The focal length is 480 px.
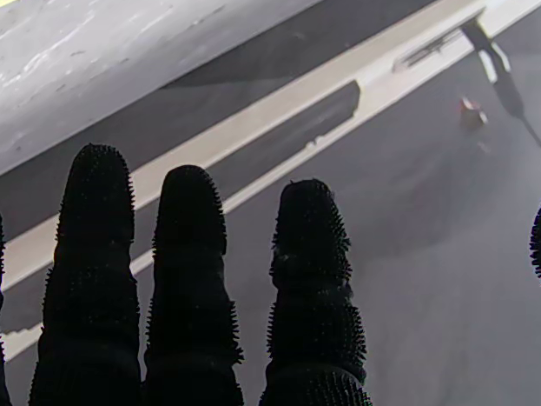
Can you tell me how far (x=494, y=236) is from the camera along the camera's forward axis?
0.79 m

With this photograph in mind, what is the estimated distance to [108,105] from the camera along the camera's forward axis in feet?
1.57

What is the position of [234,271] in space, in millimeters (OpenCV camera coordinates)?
(-45, 81, 576)

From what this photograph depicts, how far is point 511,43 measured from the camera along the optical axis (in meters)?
0.86

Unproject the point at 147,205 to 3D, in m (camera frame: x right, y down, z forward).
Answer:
(-0.141, 0.003, 0.529)

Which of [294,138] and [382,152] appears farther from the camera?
[382,152]

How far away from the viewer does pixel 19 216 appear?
449mm

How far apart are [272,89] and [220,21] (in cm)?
17.6

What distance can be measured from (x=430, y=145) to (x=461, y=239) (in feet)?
0.47

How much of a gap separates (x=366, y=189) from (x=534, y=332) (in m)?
0.36

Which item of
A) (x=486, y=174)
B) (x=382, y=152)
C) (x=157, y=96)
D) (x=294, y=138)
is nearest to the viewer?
(x=157, y=96)

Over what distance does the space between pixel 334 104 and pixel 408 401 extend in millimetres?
403

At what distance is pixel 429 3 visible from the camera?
77.9cm

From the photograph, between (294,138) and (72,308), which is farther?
(294,138)

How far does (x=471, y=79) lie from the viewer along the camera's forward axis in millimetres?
806

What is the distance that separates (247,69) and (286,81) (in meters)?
0.06

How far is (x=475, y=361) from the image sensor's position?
2.439 feet

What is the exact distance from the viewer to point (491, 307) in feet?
2.53

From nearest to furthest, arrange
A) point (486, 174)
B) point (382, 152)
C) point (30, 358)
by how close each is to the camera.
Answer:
1. point (30, 358)
2. point (382, 152)
3. point (486, 174)

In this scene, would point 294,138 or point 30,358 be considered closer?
point 30,358

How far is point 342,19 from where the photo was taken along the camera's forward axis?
2.265 feet

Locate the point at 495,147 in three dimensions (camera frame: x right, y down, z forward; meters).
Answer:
(0.346, -0.090, 0.815)

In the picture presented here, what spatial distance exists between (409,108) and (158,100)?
15.16 inches
